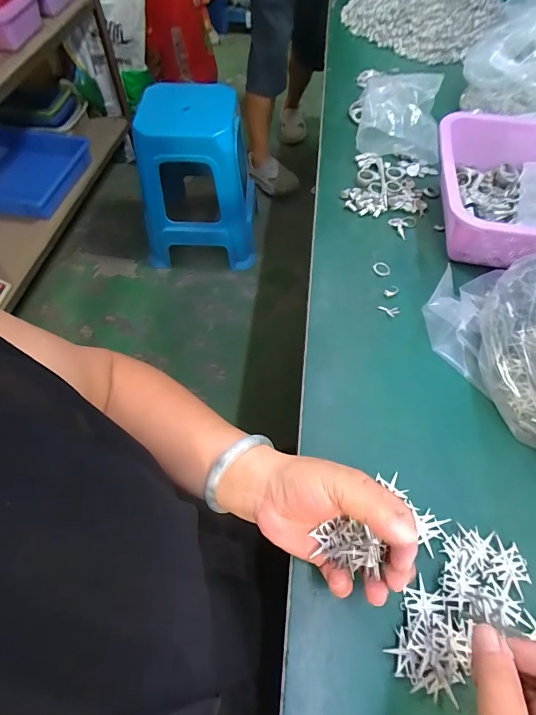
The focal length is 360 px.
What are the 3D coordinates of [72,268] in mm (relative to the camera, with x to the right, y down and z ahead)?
(-734, -333, 1366)

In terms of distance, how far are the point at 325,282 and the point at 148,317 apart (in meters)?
1.000

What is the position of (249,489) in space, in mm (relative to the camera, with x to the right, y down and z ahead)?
(-14, 95, 262)

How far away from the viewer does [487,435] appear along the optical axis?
1.118ft

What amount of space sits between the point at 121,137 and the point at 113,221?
0.336 metres

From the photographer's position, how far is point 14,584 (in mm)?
143

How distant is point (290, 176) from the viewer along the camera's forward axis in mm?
1553

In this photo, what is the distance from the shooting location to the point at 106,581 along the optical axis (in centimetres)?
16.8

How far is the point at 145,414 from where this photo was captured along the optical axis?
0.297 metres

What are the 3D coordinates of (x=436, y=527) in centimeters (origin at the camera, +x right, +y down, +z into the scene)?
(13.8, 13.9, 29.7)

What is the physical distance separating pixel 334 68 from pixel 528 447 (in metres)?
0.737

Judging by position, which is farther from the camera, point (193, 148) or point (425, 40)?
point (193, 148)

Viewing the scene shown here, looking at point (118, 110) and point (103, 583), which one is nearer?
point (103, 583)

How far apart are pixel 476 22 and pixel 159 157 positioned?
0.827 metres

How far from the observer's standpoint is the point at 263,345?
46.80 inches

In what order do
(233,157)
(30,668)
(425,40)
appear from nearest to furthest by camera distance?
(30,668), (425,40), (233,157)

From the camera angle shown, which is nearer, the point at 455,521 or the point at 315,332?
the point at 455,521

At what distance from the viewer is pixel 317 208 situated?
0.496 metres

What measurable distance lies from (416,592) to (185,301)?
3.887ft

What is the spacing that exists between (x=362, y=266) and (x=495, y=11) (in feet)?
2.487

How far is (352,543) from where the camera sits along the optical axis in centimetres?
25.1

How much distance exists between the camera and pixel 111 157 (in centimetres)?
156.3

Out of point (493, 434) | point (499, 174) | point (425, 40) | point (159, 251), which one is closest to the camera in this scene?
point (493, 434)
